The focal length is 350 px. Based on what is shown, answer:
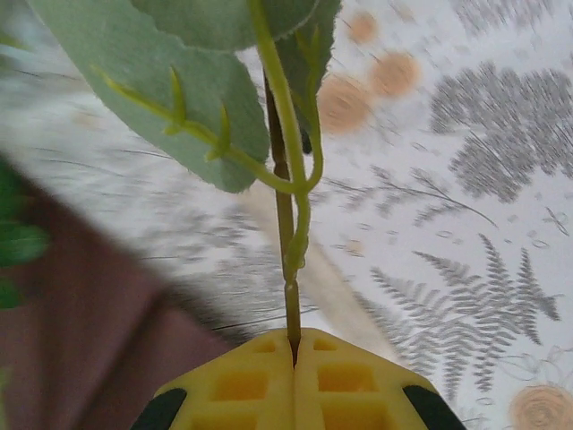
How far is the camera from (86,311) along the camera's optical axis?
0.244m

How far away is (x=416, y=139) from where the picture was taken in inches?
9.04

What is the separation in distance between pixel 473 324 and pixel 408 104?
150 millimetres

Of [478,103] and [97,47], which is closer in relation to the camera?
[97,47]

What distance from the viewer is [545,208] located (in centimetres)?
22.2

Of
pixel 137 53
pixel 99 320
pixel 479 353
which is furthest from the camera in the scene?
pixel 99 320

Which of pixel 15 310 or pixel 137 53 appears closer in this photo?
pixel 137 53

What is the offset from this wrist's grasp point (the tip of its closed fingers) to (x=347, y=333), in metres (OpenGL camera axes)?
(0.038, -0.043, -0.137)

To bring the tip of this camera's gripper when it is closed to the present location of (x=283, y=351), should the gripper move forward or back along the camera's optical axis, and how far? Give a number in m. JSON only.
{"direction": "back", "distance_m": 0.017}

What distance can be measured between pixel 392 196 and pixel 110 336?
0.216m

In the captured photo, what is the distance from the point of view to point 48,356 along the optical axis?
0.245m

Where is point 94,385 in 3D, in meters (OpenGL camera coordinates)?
(-0.137, -0.120, -0.243)

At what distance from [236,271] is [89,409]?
14.4cm

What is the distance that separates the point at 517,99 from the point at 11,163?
13.92 inches

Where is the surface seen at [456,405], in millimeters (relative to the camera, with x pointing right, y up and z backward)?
(108, -123, -224)

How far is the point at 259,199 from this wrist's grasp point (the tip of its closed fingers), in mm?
152

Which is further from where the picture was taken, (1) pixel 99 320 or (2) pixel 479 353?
(1) pixel 99 320

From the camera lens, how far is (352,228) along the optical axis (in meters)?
0.231

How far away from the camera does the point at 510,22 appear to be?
22.7 cm

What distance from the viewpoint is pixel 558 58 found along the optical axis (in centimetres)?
22.4

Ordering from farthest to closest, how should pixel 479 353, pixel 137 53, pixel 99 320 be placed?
pixel 99 320
pixel 479 353
pixel 137 53

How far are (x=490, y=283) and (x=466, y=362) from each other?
53 millimetres

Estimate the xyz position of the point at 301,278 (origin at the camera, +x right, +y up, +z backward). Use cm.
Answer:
(0.8, -4.2, -23.3)

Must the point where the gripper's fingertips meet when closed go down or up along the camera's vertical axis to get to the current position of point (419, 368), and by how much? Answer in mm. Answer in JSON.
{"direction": "down", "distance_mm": 65}

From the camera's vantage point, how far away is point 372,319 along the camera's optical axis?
9.02 inches

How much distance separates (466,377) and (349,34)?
0.784ft

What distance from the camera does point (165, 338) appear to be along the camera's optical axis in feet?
0.785
